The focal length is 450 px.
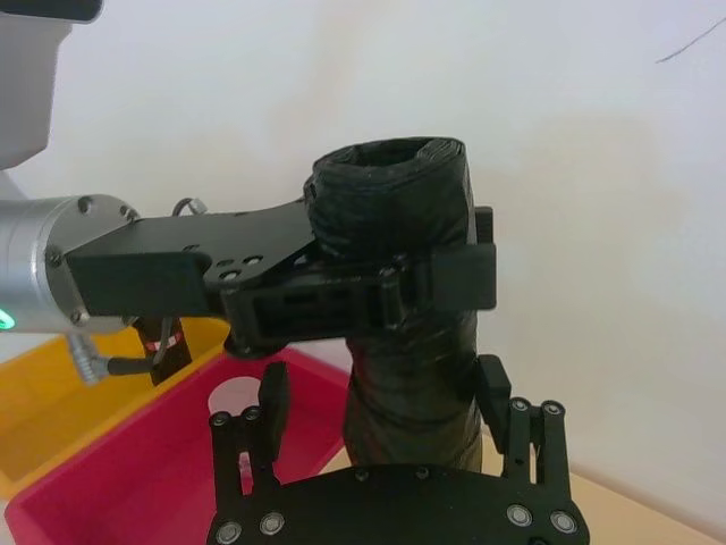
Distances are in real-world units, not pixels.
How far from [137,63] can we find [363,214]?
42.0 centimetres

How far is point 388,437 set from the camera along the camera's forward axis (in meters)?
0.166

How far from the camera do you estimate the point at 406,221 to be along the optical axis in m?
0.120

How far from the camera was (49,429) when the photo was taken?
464 millimetres

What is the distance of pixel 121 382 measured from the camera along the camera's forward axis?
0.517 metres

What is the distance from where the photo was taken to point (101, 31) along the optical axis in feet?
1.429

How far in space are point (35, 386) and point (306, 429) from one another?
0.301 metres

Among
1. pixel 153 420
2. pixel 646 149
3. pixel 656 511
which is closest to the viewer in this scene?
pixel 646 149

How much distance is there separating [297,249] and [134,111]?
0.424 m

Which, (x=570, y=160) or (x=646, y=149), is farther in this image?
(x=570, y=160)

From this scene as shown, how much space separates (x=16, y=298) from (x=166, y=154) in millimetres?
343

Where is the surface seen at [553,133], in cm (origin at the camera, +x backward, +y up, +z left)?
(-24.8, 7.8, -10.5)

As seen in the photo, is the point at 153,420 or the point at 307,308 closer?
the point at 307,308

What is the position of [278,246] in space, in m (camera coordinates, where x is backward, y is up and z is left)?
(-0.137, 0.008, 0.027)

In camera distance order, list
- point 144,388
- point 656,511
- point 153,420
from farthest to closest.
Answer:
1. point 144,388
2. point 153,420
3. point 656,511

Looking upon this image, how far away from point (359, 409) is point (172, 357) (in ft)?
1.201

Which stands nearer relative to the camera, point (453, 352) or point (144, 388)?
point (453, 352)

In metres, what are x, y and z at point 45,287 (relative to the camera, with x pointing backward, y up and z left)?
(-0.151, -0.005, 0.109)

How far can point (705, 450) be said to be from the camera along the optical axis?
0.886 ft

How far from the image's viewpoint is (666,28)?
0.200 metres

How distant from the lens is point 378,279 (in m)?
0.115

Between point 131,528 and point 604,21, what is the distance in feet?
1.582

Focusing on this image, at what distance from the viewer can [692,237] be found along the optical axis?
23.0 centimetres
